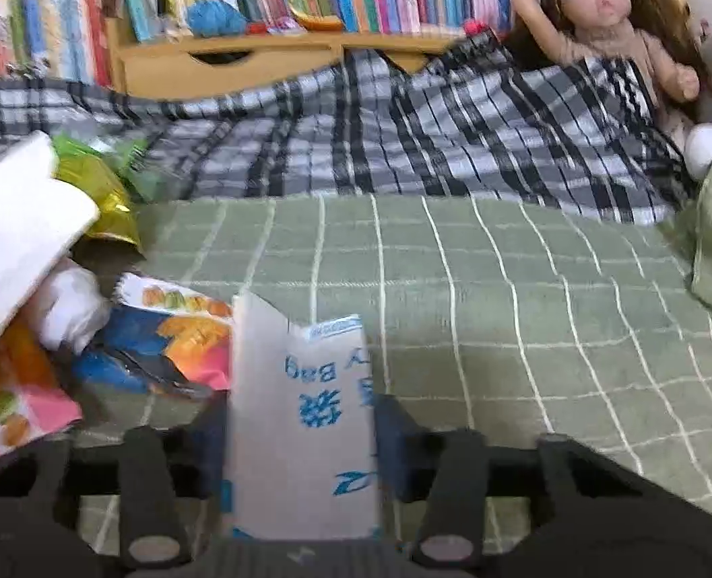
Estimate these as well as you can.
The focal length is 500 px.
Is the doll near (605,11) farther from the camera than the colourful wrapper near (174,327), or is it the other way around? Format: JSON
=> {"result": "doll"}
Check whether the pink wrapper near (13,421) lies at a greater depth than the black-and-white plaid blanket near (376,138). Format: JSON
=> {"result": false}
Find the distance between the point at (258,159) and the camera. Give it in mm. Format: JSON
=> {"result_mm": 376}
